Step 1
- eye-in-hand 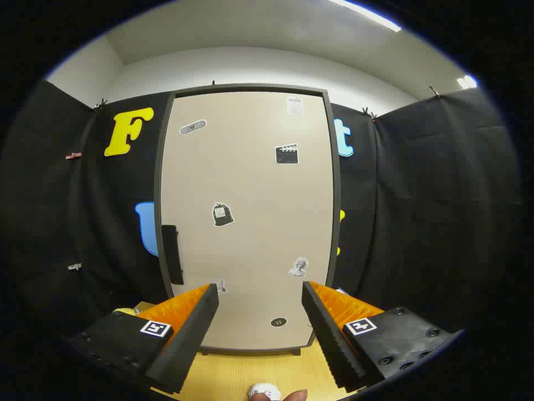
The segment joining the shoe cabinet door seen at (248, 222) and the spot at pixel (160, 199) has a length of 19.2 cm.
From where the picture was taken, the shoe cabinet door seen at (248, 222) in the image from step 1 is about 34.8 cm away.
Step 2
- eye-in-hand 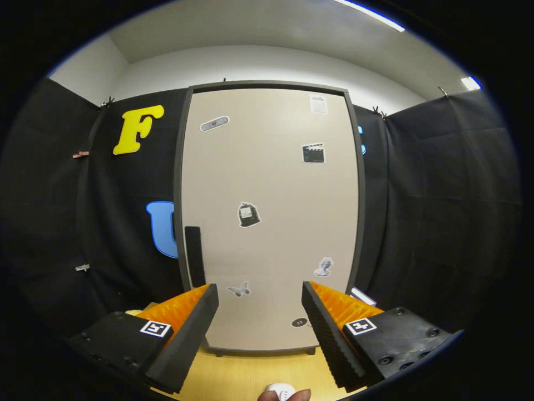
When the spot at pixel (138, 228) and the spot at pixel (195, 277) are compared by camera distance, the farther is the spot at pixel (138, 228).
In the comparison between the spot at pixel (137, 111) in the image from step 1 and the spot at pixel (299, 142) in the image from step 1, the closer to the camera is the spot at pixel (299, 142) in the image from step 1.
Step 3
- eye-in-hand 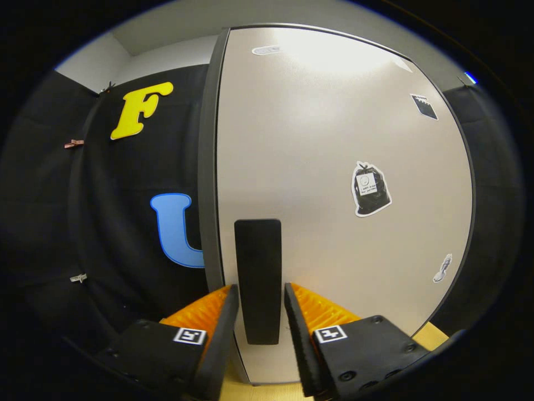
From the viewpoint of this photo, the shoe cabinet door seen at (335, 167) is 14.6 cm away.
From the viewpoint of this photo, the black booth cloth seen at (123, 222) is 51.1 cm away.
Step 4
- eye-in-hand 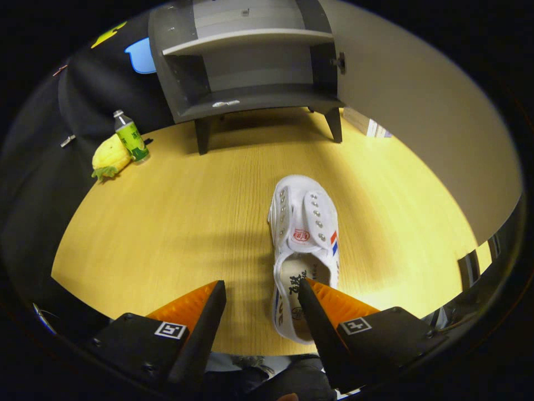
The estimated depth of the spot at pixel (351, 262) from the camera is 17.4 cm.
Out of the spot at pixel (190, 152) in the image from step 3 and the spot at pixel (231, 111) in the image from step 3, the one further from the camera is the spot at pixel (190, 152) in the image from step 3.
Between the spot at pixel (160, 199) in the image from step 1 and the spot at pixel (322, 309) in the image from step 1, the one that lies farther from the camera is the spot at pixel (160, 199) in the image from step 1.
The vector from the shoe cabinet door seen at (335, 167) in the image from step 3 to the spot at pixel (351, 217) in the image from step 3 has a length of 5.4 cm.
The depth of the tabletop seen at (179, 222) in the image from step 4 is 23.0 cm.
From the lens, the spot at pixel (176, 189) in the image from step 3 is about 57.0 cm away.
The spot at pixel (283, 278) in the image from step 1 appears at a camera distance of 35.2 cm.
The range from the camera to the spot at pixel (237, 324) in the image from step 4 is 13.7 cm.
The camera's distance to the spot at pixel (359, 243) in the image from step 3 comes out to 15.4 cm.
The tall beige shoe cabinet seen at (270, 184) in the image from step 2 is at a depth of 33.9 cm.
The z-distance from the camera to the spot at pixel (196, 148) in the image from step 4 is 37.5 cm.
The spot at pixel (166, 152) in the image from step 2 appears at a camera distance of 75.3 cm.
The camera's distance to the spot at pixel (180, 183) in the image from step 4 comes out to 29.0 cm.
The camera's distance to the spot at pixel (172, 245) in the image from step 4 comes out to 20.5 cm.
